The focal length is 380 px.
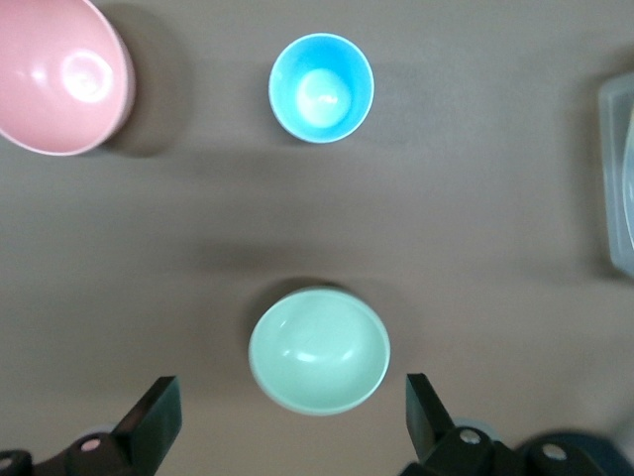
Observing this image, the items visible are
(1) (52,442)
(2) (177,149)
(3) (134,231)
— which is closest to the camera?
(2) (177,149)

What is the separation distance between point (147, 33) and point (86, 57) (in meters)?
0.058

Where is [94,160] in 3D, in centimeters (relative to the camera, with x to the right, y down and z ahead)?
(-22.3, -7.9, 37.7)

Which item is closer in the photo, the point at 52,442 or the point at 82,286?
the point at 82,286

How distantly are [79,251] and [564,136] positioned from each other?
1.637 feet

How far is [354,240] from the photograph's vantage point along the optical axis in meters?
0.392

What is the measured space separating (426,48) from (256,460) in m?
0.496

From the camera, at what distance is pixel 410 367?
431mm

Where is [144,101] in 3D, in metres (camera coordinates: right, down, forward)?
(-0.166, -0.131, 0.361)

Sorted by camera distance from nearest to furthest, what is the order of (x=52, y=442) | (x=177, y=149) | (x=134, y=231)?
(x=177, y=149) < (x=134, y=231) < (x=52, y=442)

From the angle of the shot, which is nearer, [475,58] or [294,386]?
[475,58]

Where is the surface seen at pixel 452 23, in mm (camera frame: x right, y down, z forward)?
(117, -191, 335)

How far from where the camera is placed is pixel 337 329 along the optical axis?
1.342 ft

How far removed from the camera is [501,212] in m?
0.379

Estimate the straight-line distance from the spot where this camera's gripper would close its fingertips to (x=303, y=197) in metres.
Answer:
0.240

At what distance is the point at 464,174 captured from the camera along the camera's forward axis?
37.0 centimetres

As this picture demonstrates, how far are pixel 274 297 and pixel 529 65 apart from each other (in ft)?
1.085

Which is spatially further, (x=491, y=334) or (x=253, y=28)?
(x=491, y=334)

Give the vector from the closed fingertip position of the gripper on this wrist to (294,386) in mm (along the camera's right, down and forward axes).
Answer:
(-16, 96, 244)

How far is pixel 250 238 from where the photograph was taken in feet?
1.296

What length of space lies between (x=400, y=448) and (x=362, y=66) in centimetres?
42.7

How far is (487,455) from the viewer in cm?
9.6

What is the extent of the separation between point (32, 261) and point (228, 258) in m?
0.214

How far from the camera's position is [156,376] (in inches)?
17.43

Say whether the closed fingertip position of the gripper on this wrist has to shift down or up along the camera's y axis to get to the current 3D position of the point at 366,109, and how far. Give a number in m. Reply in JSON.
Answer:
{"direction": "up", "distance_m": 0.162}

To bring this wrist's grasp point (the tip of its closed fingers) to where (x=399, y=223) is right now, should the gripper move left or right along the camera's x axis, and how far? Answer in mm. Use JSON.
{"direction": "right", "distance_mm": 91}

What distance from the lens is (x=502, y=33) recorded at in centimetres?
33.6
